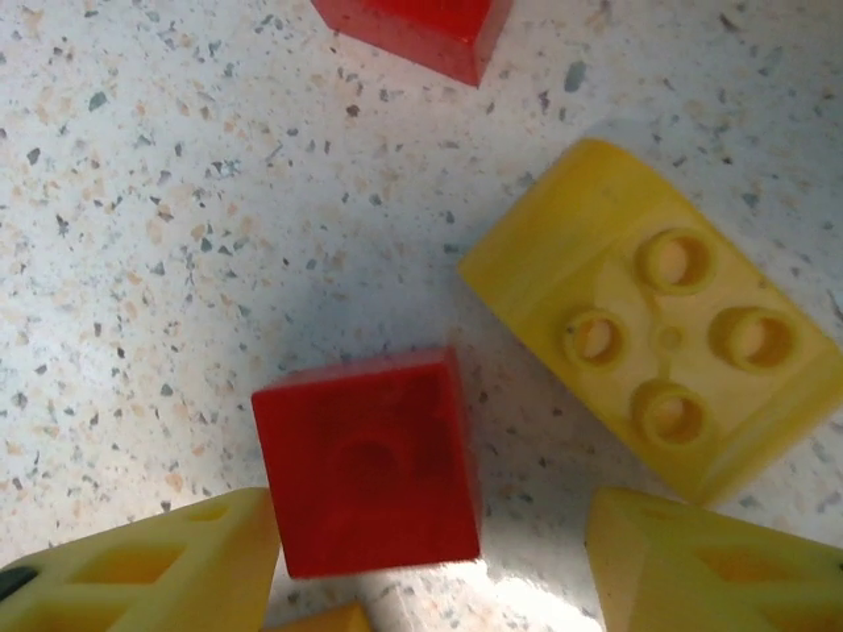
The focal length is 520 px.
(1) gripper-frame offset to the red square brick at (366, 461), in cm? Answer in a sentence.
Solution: The gripper-frame move from the fingertips to the red square brick at (366, 461) is 1.0 cm to the left, 1.8 cm up and 0.7 cm back.
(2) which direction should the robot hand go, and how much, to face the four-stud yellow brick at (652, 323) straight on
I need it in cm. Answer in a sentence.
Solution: For a straight-on approach to the four-stud yellow brick at (652, 323), shift the end effector 3.3 cm to the right and 3.8 cm up.
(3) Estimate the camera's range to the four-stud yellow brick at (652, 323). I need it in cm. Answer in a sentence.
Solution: Measured from the camera, the four-stud yellow brick at (652, 323) is 7.6 cm away.
